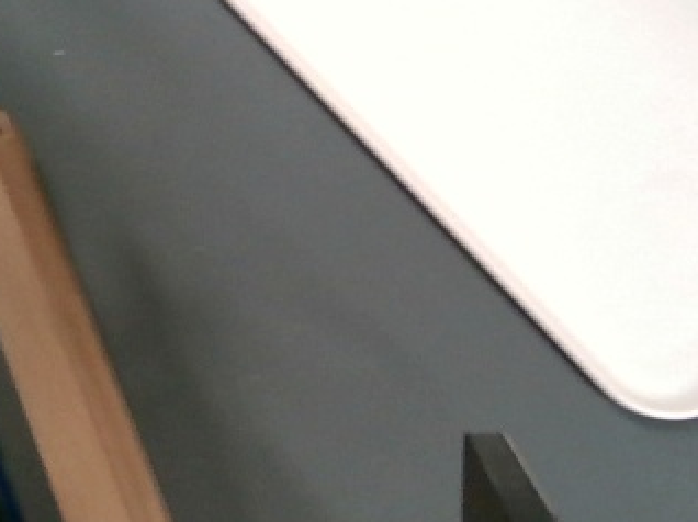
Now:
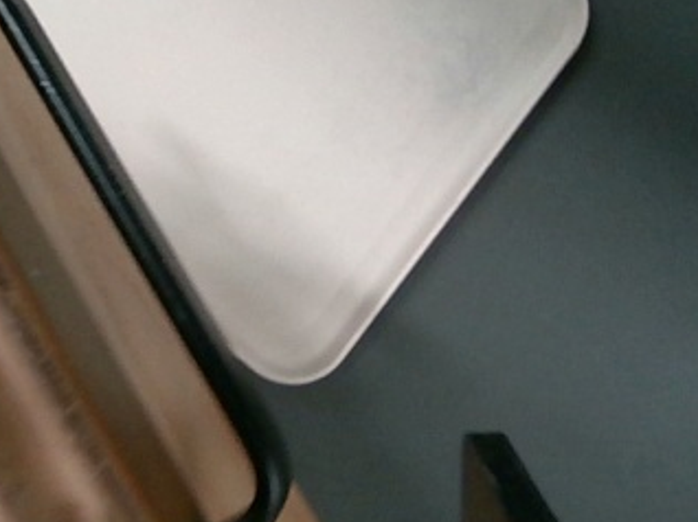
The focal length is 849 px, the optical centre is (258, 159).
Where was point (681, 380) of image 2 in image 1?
out of view
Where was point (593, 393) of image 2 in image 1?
out of view
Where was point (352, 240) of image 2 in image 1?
out of view
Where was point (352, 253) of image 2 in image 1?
out of view
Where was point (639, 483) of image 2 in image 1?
out of view
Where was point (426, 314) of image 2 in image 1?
out of view
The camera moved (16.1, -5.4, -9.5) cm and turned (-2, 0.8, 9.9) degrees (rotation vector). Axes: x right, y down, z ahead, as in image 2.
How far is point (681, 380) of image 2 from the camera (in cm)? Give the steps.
In image 1: out of view, so can't triangulate
Estimated depth ≈ 42.2 cm
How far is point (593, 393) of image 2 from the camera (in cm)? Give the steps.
In image 1: out of view, so can't triangulate
Estimated depth ≈ 43.1 cm
